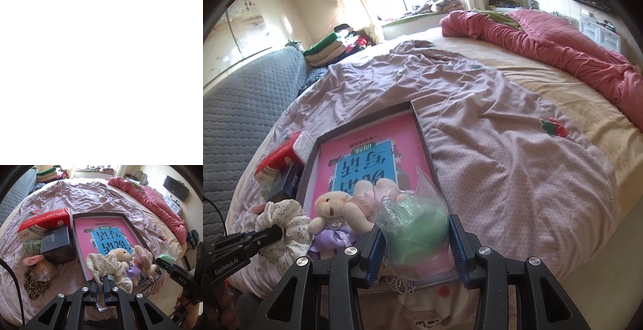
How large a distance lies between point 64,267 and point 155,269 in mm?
239

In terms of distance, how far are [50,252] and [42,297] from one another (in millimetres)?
114

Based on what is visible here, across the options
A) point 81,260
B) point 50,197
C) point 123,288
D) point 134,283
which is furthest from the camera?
point 50,197

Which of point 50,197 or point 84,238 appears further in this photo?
point 50,197

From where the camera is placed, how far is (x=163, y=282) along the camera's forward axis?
0.788 ft

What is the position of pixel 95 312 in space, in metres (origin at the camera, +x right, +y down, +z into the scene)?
(-0.013, 0.142, 0.148)

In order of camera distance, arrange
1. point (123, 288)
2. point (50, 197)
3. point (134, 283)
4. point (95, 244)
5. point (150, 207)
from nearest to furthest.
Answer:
point (123, 288), point (134, 283), point (95, 244), point (50, 197), point (150, 207)

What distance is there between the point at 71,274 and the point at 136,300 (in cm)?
16.4

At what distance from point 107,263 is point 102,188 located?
726mm

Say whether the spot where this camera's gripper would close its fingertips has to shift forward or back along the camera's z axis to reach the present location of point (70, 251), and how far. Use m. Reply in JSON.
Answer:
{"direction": "forward", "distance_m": 0.043}

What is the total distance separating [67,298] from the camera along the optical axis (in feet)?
0.222

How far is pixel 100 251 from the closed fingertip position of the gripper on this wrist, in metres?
0.102

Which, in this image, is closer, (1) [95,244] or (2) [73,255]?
(2) [73,255]

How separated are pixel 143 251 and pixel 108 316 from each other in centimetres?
19.9

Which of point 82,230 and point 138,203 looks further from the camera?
point 138,203

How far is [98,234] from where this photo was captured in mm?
253

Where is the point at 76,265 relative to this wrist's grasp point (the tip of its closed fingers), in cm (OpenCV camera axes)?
(-6.4, -0.3, 6.6)

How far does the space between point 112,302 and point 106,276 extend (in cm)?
4.1

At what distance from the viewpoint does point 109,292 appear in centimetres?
7.5

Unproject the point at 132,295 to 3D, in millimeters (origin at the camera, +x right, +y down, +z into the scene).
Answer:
(34, 45, 71)

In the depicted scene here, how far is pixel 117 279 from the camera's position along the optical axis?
0.359 ft

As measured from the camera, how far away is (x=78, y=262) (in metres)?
0.200

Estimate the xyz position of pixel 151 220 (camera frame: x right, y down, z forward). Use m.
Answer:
(0.321, -0.213, 0.390)

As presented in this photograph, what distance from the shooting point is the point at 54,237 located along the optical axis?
0.516 feet

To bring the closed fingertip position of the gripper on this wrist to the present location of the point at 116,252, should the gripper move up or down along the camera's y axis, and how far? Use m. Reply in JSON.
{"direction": "up", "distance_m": 0.038}

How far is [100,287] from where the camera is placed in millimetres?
98

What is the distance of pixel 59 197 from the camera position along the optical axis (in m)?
0.350
